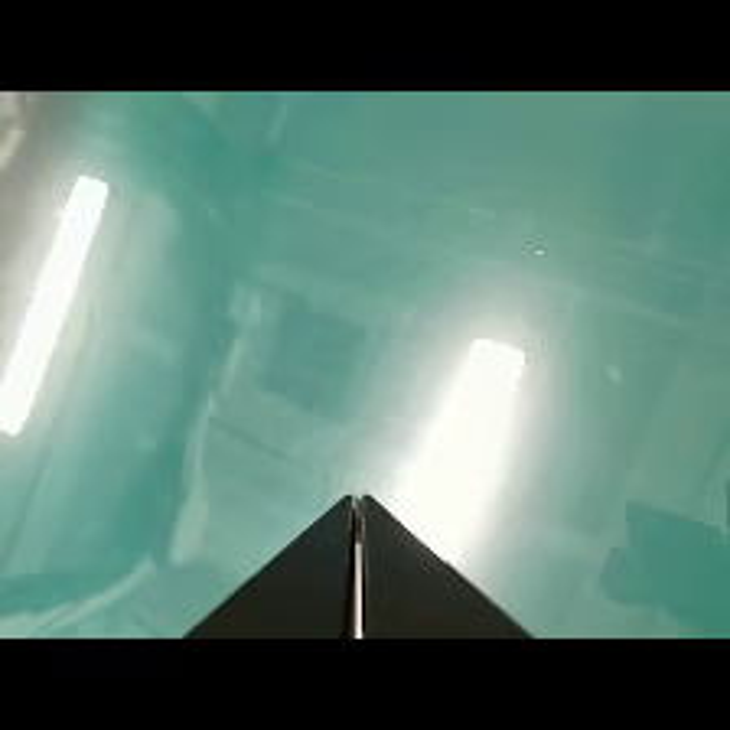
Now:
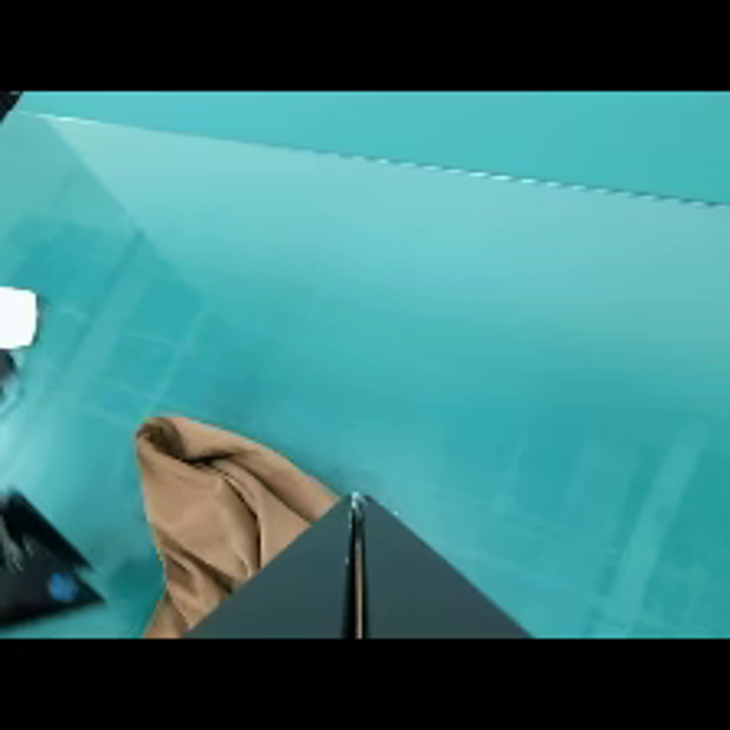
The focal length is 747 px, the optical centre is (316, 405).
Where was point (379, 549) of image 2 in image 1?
on the gripper
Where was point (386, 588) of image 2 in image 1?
on the gripper
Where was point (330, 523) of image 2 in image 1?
on the gripper
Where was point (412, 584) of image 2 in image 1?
on the gripper
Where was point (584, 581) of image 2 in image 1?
out of view
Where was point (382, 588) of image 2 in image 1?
on the gripper
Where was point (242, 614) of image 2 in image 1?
on the gripper
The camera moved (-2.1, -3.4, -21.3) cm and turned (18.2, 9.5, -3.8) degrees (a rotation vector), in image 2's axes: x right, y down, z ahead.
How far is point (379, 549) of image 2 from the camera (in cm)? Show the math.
In image 1: it moves with the camera, so can't triangulate
Depth by eye ≈ 14.0 cm
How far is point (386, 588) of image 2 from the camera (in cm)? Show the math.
In image 1: it moves with the camera, so can't triangulate
Depth by eye ≈ 12.8 cm
